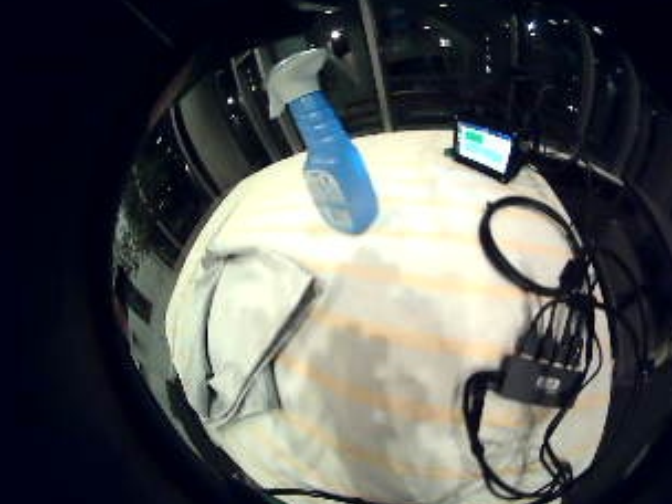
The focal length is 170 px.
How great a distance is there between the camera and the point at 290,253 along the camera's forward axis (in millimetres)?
283

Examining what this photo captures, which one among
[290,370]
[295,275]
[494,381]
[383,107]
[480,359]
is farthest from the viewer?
[383,107]

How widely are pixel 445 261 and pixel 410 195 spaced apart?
5.35 inches

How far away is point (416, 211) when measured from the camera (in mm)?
222

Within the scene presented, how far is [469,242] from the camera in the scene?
0.16 m

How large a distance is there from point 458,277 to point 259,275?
10.59 inches

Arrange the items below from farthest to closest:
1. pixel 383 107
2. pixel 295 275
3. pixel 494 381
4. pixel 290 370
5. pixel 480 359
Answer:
pixel 383 107 > pixel 295 275 > pixel 290 370 > pixel 480 359 > pixel 494 381

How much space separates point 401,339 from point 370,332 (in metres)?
0.03

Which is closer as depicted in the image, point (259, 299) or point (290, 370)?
point (290, 370)

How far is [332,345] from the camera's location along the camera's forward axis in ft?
0.54

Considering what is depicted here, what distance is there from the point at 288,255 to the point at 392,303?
0.19m

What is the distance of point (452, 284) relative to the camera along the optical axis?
14.4 centimetres

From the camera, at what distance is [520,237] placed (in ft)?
0.41

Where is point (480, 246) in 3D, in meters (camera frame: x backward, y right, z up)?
(-0.148, 0.167, 0.008)

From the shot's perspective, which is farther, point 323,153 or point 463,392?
point 323,153

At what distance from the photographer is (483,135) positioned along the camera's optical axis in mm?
158

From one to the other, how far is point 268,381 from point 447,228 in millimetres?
291

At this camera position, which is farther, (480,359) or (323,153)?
(323,153)

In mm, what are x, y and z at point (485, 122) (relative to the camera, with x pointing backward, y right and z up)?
(-141, 210, 206)

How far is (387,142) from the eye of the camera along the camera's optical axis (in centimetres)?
41.4

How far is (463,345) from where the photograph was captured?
0.11 metres

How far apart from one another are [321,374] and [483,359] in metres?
0.16

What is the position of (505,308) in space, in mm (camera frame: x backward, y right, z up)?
(-102, 159, -56)
